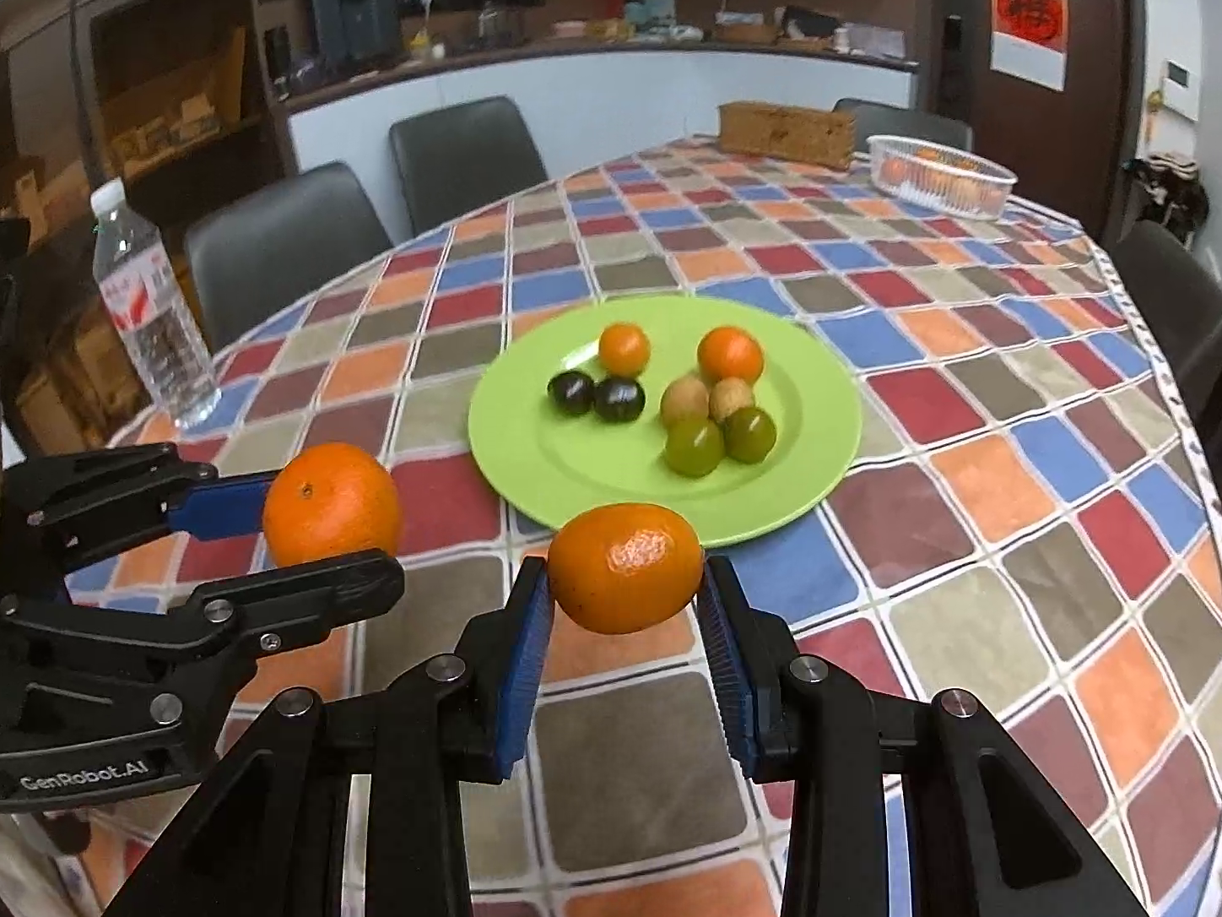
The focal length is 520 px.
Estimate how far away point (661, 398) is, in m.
0.278
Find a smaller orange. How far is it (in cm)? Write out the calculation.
Pixel: (727, 353)
Opposite edges: (697, 351), (762, 357)
Apparent size = √((762 − 697)² + (357 − 351)²) = 65 px
Physical size ≈ 3.8 cm
Distance = focal length × physical size ÷ apparent size = 520 × 3.8 ÷ 65 = 30.4 cm
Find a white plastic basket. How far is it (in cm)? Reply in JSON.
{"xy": [924, 173], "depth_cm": 62.8}
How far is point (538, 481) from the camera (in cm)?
24.6
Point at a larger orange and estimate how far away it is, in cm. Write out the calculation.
Pixel: (624, 566)
Opposite edges: (548, 568), (701, 568)
Apparent size = 701 − 548 = 153 px
Physical size ≈ 3.5 cm
Distance = focal length × physical size ÷ apparent size = 520 × 3.5 ÷ 153 = 11.9 cm
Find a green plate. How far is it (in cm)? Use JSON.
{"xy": [549, 463], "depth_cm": 26.1}
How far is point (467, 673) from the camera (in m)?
0.077
